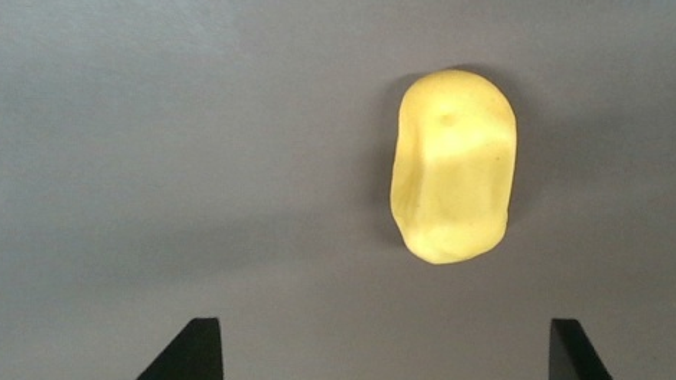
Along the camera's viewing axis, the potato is 24.7 centimetres out.
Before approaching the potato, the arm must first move 2.4 centimetres to the right and 4.5 centimetres up.
